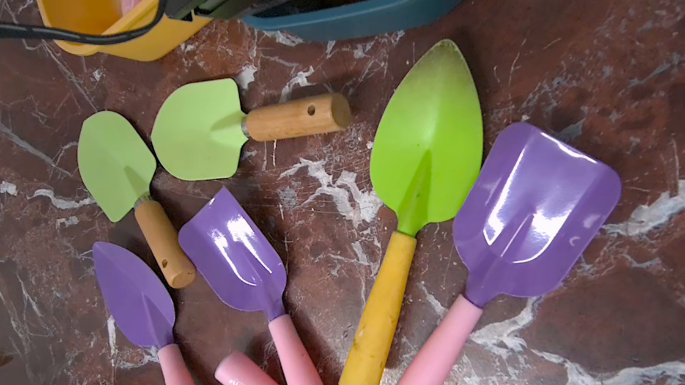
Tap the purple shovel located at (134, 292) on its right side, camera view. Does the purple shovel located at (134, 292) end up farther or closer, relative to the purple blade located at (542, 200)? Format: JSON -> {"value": "farther"}
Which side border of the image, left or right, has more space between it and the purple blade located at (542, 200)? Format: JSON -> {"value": "left"}
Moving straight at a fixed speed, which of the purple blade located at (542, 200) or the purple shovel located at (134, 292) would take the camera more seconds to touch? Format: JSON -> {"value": "the purple shovel"}
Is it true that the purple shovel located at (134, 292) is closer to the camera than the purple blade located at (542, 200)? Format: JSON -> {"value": "no"}
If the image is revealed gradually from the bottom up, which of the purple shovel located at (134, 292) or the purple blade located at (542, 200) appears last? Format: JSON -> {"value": "the purple blade"}
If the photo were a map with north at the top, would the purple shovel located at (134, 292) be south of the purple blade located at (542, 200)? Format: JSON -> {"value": "yes"}
